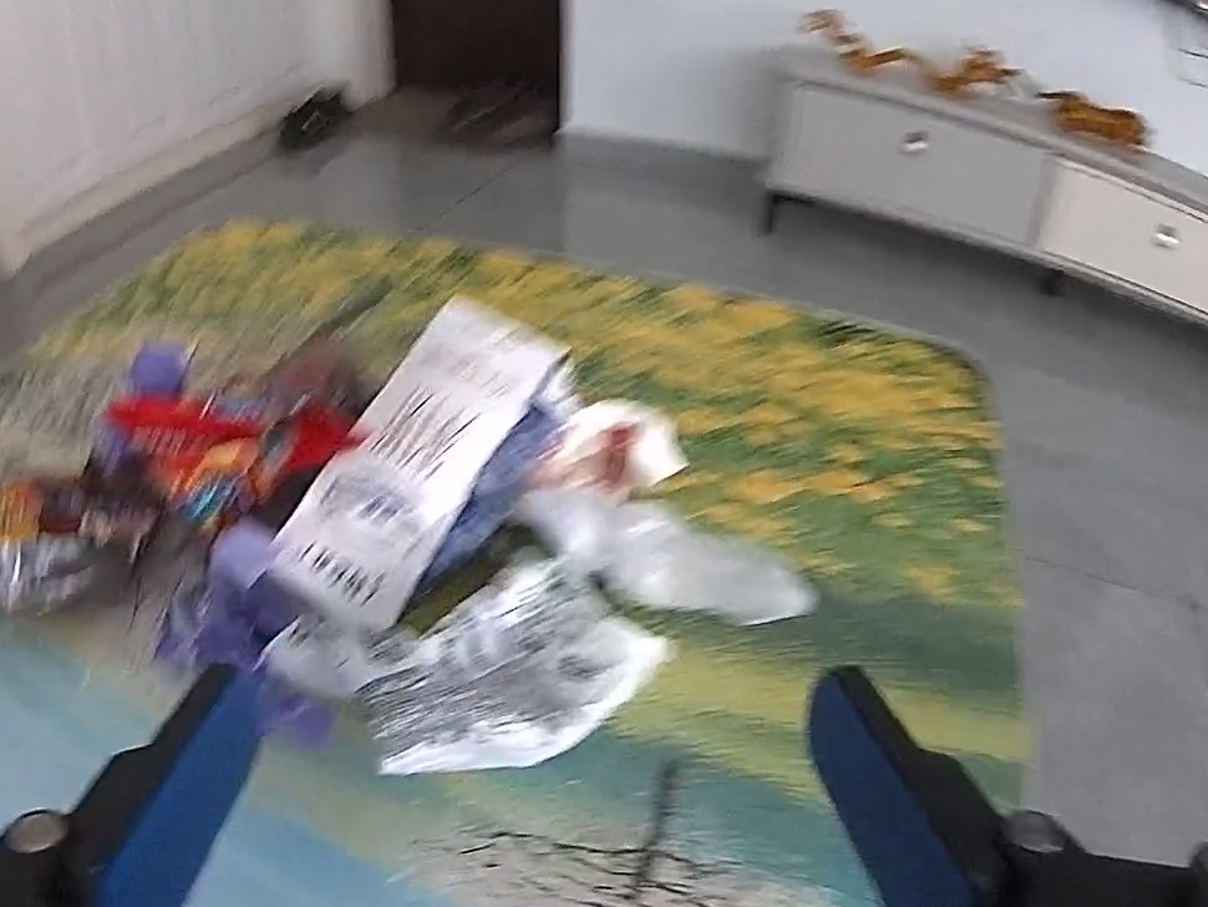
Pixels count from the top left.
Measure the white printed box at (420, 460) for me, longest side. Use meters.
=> around 0.134 m
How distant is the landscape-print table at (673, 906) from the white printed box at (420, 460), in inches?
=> around 6.9 in
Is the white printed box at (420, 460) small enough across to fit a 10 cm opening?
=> yep
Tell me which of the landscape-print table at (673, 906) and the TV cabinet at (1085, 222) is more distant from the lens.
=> the TV cabinet
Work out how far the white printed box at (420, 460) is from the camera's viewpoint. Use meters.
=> around 0.277 m
